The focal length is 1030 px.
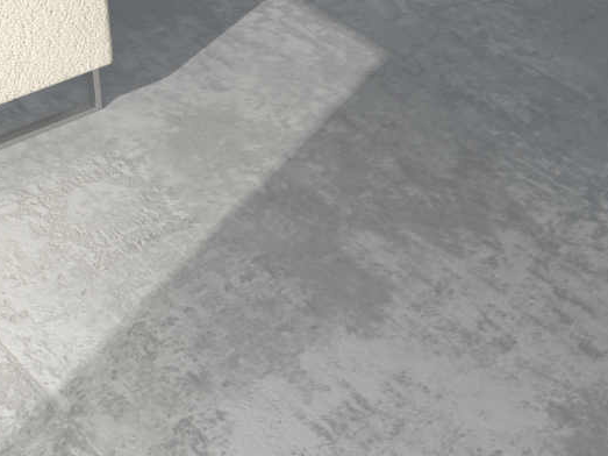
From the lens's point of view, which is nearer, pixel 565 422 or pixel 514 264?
pixel 565 422

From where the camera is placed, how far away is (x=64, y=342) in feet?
6.61

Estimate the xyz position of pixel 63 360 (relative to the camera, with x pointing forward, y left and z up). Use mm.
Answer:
(1983, 438, -240)

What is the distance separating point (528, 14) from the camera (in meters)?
3.05

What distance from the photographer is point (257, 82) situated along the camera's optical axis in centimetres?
271

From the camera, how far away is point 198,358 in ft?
6.53

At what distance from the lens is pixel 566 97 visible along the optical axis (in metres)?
2.71

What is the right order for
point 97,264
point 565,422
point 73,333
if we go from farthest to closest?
point 97,264 > point 73,333 > point 565,422

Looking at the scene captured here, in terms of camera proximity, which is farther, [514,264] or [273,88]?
[273,88]

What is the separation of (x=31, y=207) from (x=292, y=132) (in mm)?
633

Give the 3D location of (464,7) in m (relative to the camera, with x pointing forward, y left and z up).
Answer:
(3.06, -0.48, 0.67)

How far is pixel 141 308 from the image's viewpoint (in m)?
2.08

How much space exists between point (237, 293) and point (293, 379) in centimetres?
25

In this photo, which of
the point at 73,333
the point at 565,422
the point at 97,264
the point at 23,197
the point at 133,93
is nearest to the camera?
the point at 565,422

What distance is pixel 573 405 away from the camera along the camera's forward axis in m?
1.92

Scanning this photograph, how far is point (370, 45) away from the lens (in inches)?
113

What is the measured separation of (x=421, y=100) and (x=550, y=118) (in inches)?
13.4

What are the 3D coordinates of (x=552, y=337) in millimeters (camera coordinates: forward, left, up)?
(2044, -497, -221)

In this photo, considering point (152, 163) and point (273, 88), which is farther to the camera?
point (273, 88)

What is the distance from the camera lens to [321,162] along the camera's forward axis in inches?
96.8

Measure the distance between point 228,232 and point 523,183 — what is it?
710 millimetres

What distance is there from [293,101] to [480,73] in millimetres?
537

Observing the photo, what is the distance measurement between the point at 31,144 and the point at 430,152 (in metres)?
0.94
